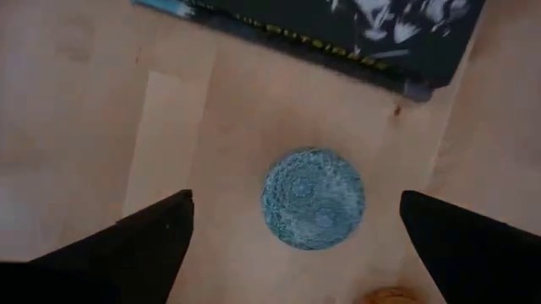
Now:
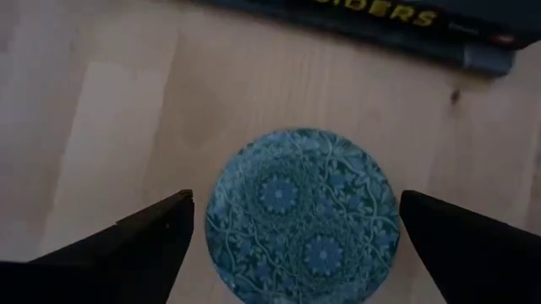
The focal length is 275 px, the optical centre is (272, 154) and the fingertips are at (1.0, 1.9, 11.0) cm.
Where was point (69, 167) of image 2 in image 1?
[140, 149]
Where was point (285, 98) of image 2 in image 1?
[288, 104]
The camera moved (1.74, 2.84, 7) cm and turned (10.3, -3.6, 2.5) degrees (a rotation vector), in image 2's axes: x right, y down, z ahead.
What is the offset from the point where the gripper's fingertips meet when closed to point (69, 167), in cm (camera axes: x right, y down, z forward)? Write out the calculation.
In image 1: (140, 149)
Lens distortion: small
Corrected for the turn = (140, 149) rotated by (-10.3, 3.6, -2.5) degrees = (160, 204)
Shift in x = 160 - 69 = 91 px
Pixels from centre = 160 - 272 = -112 px
Depth = (focal length × move right - pixels from centre × move ahead) / shift = (275 × 1.74 - (-112) × 7) / 91 = (478.5 - (-784)) / 91 = 1262.5 / 91 = 13.9 cm
Right of the camera = (x - centre x) × depth / focal length = (69 - 272) × 13.9 / 275 = -10.3 cm
Down from the camera = (y - centre y) × depth / focal length = (167 - 154) × 13.9 / 275 = 0.7 cm
Offset = (right, down, depth) - fingertips = (-10.3, 0.7, 13.9) - (1.0, 1.9, 11.0) = (-11.3, -1.2, 2.9) cm
Would closing now pinch that exact spot? no
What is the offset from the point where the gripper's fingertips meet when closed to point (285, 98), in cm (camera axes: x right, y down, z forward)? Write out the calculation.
In image 1: (288, 104)
Lens distortion: small
Corrected for the turn = (288, 104) rotated by (-10.3, 3.6, -2.5) degrees = (304, 153)
Shift in y = 153 - 98 = 55 px
Pixels from centre = 153 - 154 = -1 px
Depth = (focal length × move down - pixels from centre × move ahead) / shift = (275 × 2.84 - (-1) × 7) / 55 = (781 - (-7)) / 55 = 788 / 55 = 14.3 cm
Right of the camera = (x - centre x) × depth / focal length = (285 - 272) × 14.3 / 275 = 0.7 cm
Down from the camera = (y - centre y) × depth / focal length = (98 - 154) × 14.3 / 275 = -2.9 cm
Offset = (right, down, depth) - fingertips = (0.7, -2.9, 14.3) - (1.0, 1.9, 11.0) = (-0.3, -4.8, 3.3) cm
Would closing now pinch that exact spot? no
